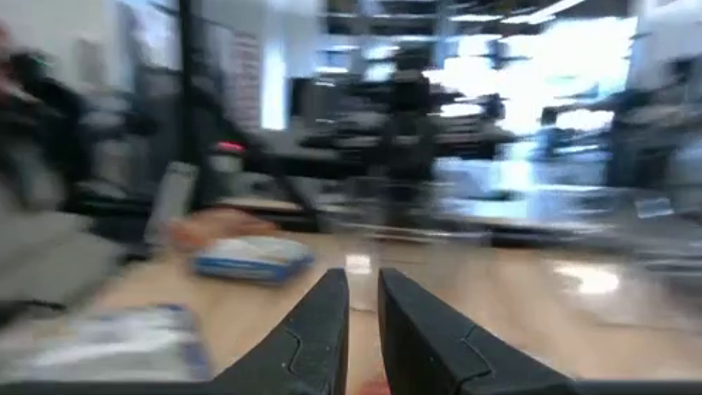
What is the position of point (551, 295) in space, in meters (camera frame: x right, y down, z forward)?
(0.252, 0.124, 0.589)

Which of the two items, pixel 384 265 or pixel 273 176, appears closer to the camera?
pixel 384 265

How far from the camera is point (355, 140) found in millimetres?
599

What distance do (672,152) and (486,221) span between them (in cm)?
382.8

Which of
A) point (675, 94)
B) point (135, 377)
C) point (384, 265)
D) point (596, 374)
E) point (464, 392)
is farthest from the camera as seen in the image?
point (675, 94)

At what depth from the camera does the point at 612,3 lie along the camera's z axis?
159.21 inches

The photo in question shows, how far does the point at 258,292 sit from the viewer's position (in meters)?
0.55

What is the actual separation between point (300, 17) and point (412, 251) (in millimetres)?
4020

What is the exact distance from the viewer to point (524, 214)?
0.86m

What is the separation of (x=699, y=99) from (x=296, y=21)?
11.132 feet

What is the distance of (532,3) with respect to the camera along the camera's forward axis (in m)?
4.20

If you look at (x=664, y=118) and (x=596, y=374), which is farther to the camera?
(x=664, y=118)

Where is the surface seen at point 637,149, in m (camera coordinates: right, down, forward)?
(2.392, -0.401, 3.956)

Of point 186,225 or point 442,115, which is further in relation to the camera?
point 186,225

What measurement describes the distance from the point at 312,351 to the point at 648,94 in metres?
4.67

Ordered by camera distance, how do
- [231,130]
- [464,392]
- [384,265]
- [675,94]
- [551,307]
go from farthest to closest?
[675,94] > [231,130] > [384,265] > [551,307] > [464,392]

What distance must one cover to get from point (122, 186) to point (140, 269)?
33.7cm

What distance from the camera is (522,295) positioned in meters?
0.58

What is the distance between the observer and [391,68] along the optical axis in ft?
1.99

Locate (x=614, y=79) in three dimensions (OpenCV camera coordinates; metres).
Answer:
(2.257, -1.006, 4.055)

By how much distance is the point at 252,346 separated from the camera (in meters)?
0.44

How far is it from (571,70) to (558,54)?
17.6cm

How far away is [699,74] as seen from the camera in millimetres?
3718
